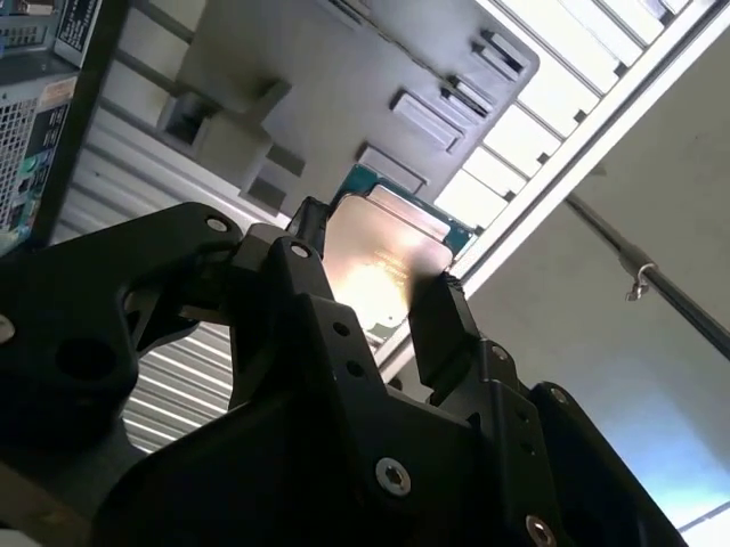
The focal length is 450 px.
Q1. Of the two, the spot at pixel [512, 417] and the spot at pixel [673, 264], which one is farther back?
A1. spot at pixel [673, 264]

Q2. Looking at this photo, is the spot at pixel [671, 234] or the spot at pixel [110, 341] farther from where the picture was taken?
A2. spot at pixel [671, 234]

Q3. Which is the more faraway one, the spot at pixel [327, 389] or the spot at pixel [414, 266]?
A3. spot at pixel [414, 266]

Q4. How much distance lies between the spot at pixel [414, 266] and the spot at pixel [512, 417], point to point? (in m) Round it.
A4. 0.07

